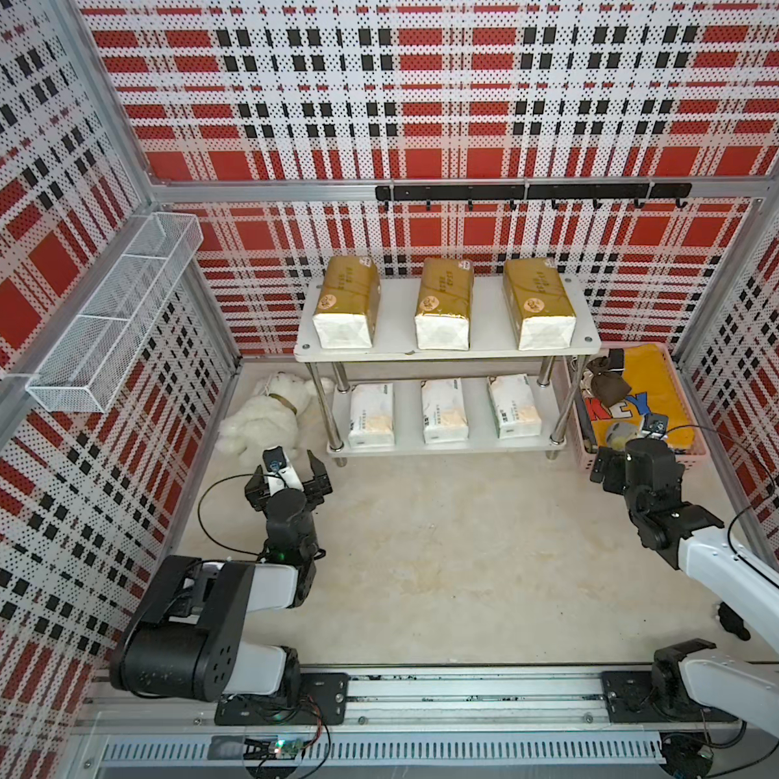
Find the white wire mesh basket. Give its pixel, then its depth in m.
(97, 346), 0.729 m
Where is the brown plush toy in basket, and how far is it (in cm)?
(609, 387), 104.4 cm
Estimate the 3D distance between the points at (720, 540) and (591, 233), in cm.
69.8
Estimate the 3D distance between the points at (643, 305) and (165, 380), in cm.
110.9
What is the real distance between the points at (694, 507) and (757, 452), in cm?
49.4
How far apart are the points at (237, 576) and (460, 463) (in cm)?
61.2
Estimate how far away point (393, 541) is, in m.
0.939
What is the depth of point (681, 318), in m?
1.196
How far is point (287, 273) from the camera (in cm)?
109.6
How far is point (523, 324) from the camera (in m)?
0.715
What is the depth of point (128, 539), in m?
0.865
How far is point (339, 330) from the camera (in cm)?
72.6
